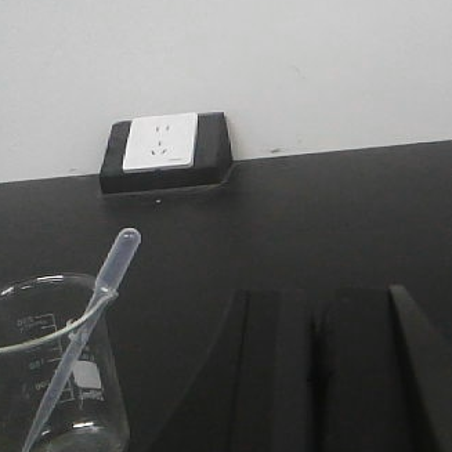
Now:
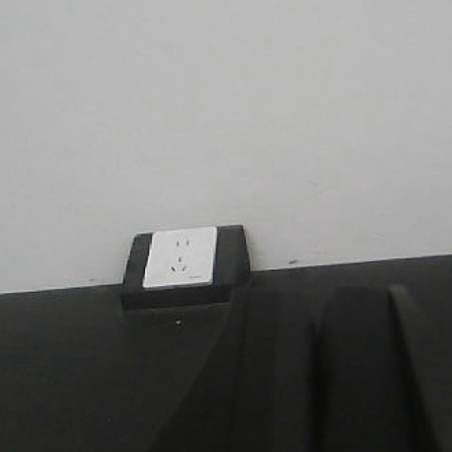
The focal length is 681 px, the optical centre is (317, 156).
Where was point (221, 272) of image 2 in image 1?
[202, 156]
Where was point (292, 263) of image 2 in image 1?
[274, 152]
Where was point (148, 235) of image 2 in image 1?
[127, 123]
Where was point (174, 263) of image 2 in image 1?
[154, 147]
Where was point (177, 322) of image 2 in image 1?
[157, 202]
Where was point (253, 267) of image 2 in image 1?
[235, 156]
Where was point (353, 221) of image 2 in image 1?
[336, 109]
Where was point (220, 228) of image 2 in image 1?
[201, 115]
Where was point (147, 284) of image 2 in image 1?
[126, 166]
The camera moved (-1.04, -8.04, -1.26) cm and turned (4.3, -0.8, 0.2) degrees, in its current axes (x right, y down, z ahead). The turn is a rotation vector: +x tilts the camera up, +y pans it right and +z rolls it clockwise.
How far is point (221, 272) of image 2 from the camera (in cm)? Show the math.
In image 1: (202, 156)
Lens distortion: small
With the camera's turn undone = (202, 156) rotated by (-4.3, 0.8, -0.2) degrees = (212, 208)
Shift in y = 208 - 272 = -64 px
Pixels from centre = 208 - 156 = 52 px
Depth = (focal length × move down - pixels from centre × move ahead) / shift = (681 × (-8.04) - 52 × (-1.26)) / (-64) = (-5475.24 - (-65.52)) / (-64) = -5409.72 / (-64) = 84.5 cm
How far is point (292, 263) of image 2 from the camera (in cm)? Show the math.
In image 1: (274, 152)
Lens distortion: small
With the camera's turn undone = (274, 152) rotated by (-4.3, 0.8, -0.2) degrees = (284, 203)
Shift in y = 203 - 263 = -60 px
Pixels from centre = 203 - 156 = 47 px
Depth = (focal length × move down - pixels from centre × move ahead) / shift = (681 × (-8.04) - 47 × (-1.26)) / (-60) = (-5475.24 - (-59.22)) / (-60) = -5416.02 / (-60) = 90.3 cm
